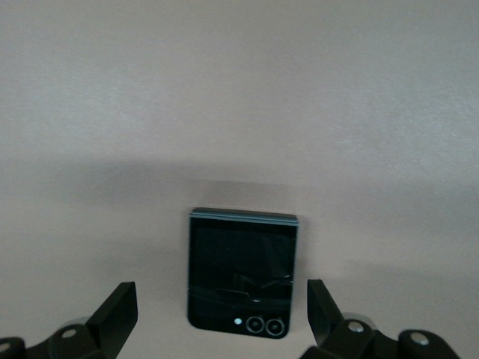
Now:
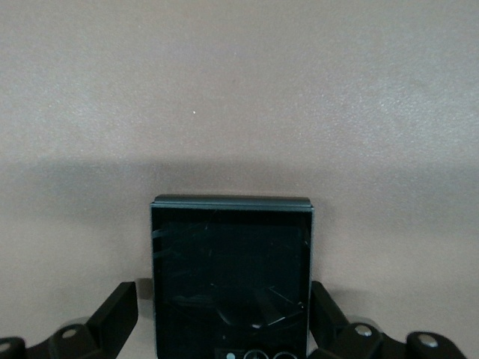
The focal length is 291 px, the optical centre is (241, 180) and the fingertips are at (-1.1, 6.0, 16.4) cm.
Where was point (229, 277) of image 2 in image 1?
[239, 266]
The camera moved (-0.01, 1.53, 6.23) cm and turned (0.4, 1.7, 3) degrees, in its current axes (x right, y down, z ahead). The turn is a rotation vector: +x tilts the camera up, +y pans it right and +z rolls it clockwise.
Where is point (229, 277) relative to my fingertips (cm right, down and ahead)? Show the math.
Same point in image 1: (239, 266)
Lens distortion: small
Corrected for the turn = (239, 266) rotated by (-0.4, -1.7, -3) degrees = (235, 268)
Disparity in y = 268 - 277 = -9 px, too small to triangulate
Estimated depth ~ 13.0 cm
Right of the camera = (x - centre x) * depth / focal length = (229 - 241) * 13.0 / 291 = -0.5 cm
Down from the camera = (y - centre y) * depth / focal length = (277 - 180) * 13.0 / 291 = 4.3 cm
Offset = (right, down, depth) - fingertips = (-0.5, 4.3, 13.0) - (-1.1, 6.0, 16.4) = (0.6, -1.7, -3.4) cm
Between the fingers? no
